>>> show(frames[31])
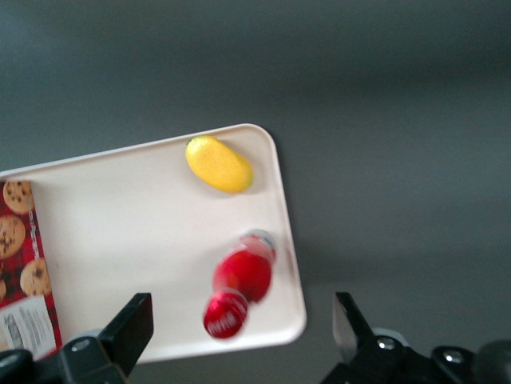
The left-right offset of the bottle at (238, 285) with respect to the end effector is 0.7 cm to the left.
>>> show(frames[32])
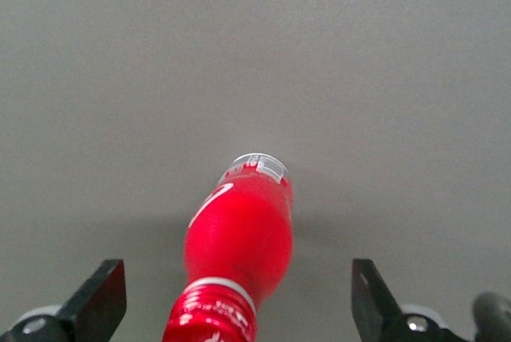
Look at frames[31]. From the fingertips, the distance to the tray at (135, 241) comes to 27.5 cm.
